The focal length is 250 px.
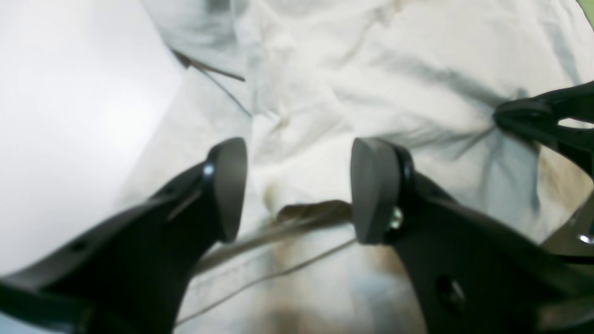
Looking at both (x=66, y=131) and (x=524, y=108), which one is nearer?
(x=66, y=131)

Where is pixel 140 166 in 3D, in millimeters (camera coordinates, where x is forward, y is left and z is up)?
(139, 89, 2)

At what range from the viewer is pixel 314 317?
0.504ft

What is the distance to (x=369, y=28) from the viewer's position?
19.7 centimetres

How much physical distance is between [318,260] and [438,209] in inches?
3.97

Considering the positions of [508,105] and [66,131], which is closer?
[66,131]

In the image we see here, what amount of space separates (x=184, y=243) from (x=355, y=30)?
191 millimetres

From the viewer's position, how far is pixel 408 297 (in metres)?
0.170

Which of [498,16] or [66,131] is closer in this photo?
[66,131]

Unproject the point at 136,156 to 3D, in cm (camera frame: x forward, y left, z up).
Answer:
(13.9, 9.2, 0.7)

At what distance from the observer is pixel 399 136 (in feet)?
0.605

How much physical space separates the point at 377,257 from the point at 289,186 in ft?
0.251

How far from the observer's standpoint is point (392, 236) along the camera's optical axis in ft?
0.288

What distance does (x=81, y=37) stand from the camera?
14.2 centimetres

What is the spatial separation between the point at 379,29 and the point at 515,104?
123mm

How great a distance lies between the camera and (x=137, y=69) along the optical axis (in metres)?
0.147

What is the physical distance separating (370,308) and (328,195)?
7.9cm

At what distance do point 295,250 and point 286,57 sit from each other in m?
0.124

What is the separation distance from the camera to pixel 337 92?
18.1cm

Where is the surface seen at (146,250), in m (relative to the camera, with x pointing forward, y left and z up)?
(0.063, 0.039, -0.020)

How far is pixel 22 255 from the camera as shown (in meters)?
0.121
